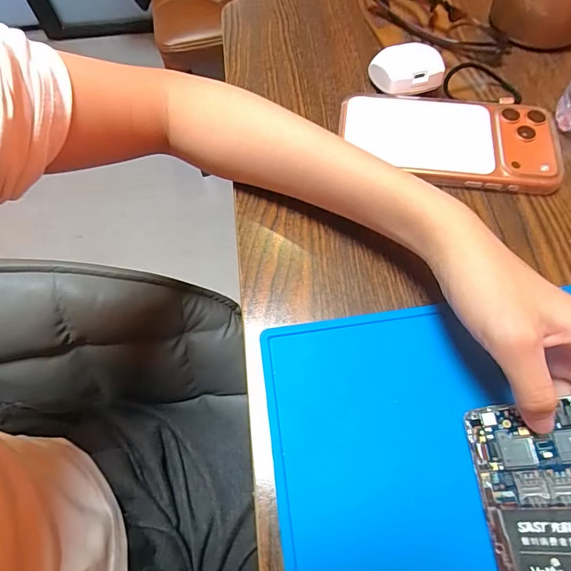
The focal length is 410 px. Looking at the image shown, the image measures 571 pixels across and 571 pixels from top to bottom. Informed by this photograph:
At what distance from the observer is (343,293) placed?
274mm

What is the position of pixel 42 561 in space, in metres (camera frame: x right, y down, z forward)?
(-0.174, 0.198, 0.307)

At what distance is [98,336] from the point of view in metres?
0.47

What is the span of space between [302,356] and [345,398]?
3.6cm

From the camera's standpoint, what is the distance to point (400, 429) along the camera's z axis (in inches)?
9.48

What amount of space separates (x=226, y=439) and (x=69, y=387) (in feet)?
0.69

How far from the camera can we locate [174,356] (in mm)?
495

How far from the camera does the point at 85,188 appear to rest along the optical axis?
1.18 metres

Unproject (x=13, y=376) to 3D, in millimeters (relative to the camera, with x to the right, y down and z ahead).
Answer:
(-316, 105, 491)

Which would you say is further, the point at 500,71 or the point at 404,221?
the point at 500,71

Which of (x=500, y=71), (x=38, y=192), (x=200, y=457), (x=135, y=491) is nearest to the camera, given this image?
(x=500, y=71)

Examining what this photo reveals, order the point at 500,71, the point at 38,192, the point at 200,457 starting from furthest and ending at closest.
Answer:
the point at 38,192 > the point at 200,457 > the point at 500,71

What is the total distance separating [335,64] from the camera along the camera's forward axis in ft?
1.22

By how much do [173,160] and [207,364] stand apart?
88.6 cm

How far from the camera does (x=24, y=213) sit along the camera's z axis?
115.0cm

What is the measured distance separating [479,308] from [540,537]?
0.11 meters

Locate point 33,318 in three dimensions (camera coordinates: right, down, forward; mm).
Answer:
(-268, 35, 445)

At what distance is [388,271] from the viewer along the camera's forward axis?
0.915ft

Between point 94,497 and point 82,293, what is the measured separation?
0.672 ft

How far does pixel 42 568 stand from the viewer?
0.998ft

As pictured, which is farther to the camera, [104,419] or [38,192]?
[38,192]

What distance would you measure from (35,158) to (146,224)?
3.394 ft

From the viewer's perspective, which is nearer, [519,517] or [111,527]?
[519,517]
